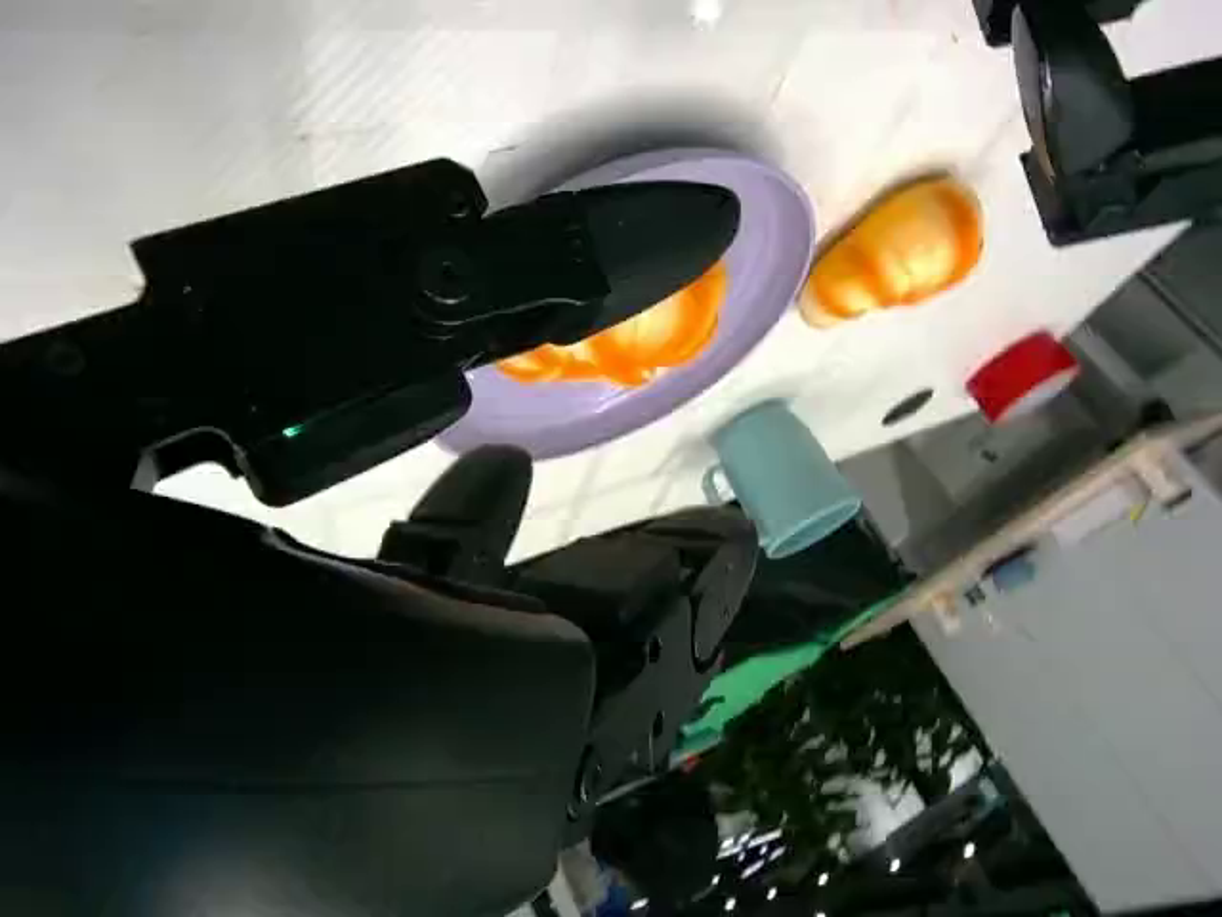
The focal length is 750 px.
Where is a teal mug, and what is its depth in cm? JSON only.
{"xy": [787, 486], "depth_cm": 52.4}
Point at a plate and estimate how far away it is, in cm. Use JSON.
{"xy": [548, 419], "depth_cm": 39.8}
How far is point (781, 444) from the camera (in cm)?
53.7
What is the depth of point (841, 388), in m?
0.596
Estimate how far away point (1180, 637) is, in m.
1.828
